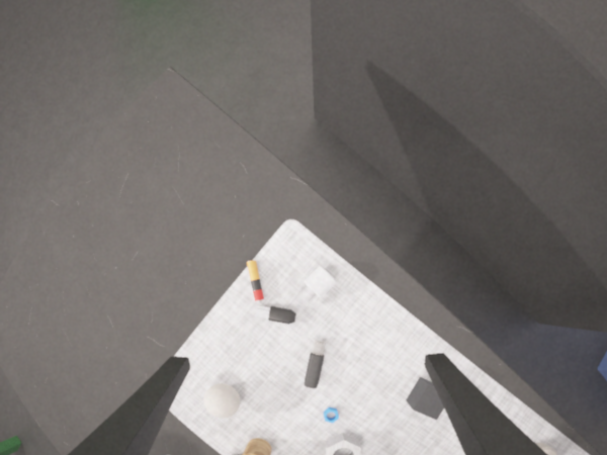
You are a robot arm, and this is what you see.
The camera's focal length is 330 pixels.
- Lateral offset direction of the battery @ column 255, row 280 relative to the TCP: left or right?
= left
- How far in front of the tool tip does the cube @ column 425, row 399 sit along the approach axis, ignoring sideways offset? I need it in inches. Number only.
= 6.9
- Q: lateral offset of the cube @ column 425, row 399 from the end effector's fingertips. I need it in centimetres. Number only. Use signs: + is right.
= 11.7
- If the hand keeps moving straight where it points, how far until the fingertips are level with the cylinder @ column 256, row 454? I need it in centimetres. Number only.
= 14.9
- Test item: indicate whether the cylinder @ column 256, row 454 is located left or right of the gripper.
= left
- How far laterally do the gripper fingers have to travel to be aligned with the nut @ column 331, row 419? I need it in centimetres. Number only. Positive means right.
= 1.9
